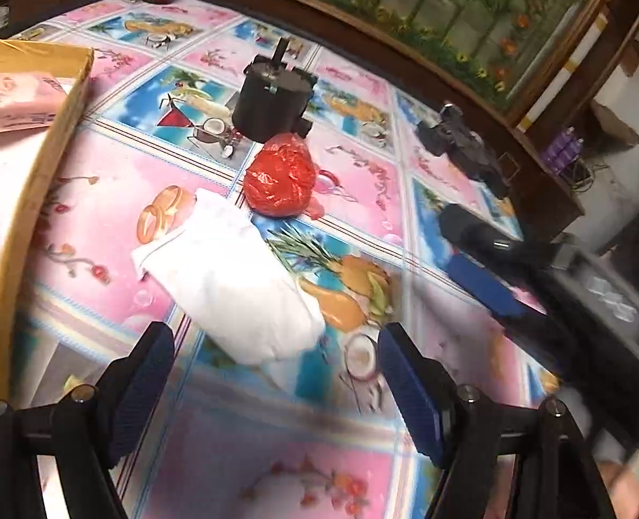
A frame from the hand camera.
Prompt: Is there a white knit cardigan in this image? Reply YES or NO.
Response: NO

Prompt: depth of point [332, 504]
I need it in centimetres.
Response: 14.1

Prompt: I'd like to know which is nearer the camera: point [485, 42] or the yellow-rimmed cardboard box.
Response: yellow-rimmed cardboard box

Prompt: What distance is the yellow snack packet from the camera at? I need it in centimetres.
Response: no yellow snack packet visible

